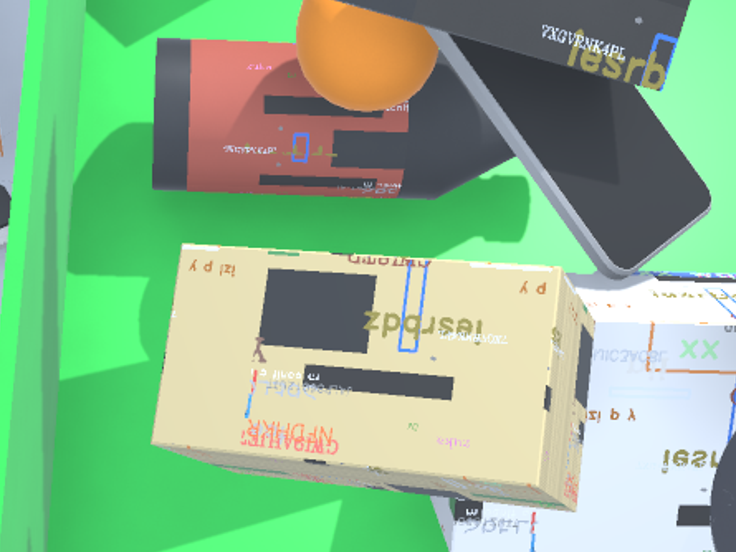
(1) How far apart, point to point, are the bottle at (303,136) and the box at (379,372)? (Unit: metres)
Solution: 0.202m.
(2) At what distance from the camera does pixel (215,204) appear? (Unit: metres)
Solution: 0.695m.
(3) How far away from the viewer does the bottle at (303,136) sit? (Unit: metres)
Solution: 0.651m.
(4) I'm trying to tell which is farther from the camera, pixel (227,5) or the box at (379,372).
Solution: Pixel (227,5).
(5) Distance between pixel (533,227) and pixel (606,91) please
(Unit: metres)
Solution: 0.101m.
(6) does pixel (533,227) exceed 2m in distance from the camera
Solution: No.
(7) Estimate how far from the lens pixel (2,19) is. (Unit: metres)
Solution: 0.736m.
(8) How long would a straight line from pixel (215,204) to pixel (449,511) be? (Unit: metres)
Solution: 0.192m.
